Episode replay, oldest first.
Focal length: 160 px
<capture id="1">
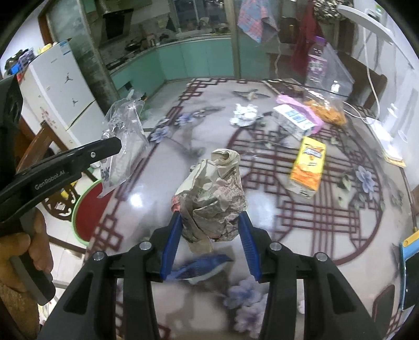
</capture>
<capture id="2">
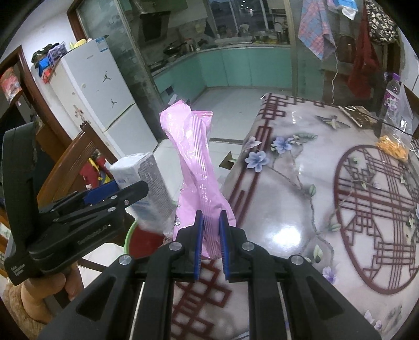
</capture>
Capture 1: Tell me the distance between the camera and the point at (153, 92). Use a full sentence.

The camera is separated from the point at (153, 92) by 222.9 centimetres.

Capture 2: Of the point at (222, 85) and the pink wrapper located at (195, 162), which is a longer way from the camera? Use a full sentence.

Between the pink wrapper located at (195, 162) and the point at (222, 85), the one that lies farther from the camera is the point at (222, 85).

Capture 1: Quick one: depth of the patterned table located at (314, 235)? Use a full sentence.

The patterned table located at (314, 235) is at a depth of 22.7 centimetres.

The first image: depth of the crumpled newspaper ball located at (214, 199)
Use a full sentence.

The estimated depth of the crumpled newspaper ball located at (214, 199) from the camera is 11.8 centimetres.

